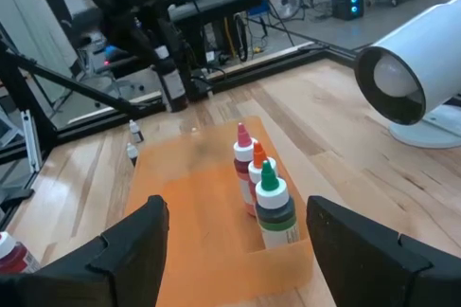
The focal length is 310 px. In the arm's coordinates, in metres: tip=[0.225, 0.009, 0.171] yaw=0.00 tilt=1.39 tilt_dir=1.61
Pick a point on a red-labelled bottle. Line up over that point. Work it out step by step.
Red-labelled bottle: pixel (11, 260)
Where the gripper would land: below the image
Offset right in the image ≈ -0.249 m
Offset up in the image ≈ 0.129 m
Image right, in the arm's axes = (cos(yaw), sin(yaw)) = (cos(0.00), sin(0.00)) = (1.000, 0.000)
Image up, in the arm's axes = (-sin(yaw), cos(yaw)) = (0.000, 1.000)
Move = offset right * image right + offset up * image up = -0.249 * (1.000, 0.000) + 0.129 * (0.000, 1.000) = (-0.249, 0.129) m
New position = tip + move = (0.225, 0.009) + (-0.249, 0.129) = (-0.024, 0.138) m
Length of the move = sqrt((-0.249)^2 + 0.129^2) = 0.280 m
Already lined up (within 0.02 m)? 0.280 >= 0.02, so no
